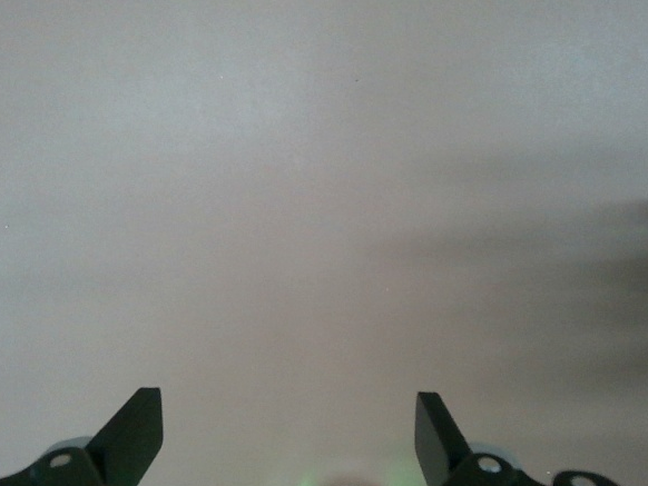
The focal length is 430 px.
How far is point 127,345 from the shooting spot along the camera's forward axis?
64.4cm

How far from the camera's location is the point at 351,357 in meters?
0.622

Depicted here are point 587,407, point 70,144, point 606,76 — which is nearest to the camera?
point 606,76

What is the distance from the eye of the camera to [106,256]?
609mm

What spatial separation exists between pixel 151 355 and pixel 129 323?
0.060m

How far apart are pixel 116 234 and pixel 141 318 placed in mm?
130

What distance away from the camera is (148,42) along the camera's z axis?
1.746 feet

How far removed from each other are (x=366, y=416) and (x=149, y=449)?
0.556 metres

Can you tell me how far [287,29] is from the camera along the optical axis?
1.699 ft

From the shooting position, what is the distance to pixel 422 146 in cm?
54.1

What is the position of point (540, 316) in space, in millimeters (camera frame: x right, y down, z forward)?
(294, 100, 585)

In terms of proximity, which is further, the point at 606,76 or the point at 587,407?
the point at 587,407

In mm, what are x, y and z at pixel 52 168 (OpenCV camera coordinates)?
(-371, -102, 582)

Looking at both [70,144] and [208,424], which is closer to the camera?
[70,144]

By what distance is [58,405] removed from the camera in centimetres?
68.2

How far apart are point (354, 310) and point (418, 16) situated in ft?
1.236

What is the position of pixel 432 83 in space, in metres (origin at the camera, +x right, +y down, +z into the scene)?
(0.130, -0.190, 0.522)

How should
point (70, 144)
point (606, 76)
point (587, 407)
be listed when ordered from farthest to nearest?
point (587, 407) → point (70, 144) → point (606, 76)

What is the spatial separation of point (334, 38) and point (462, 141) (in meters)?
0.199

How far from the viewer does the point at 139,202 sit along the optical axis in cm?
58.5

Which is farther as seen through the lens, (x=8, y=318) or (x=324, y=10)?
(x=8, y=318)

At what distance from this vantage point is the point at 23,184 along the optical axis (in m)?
0.590

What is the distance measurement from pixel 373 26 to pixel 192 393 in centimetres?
57.2
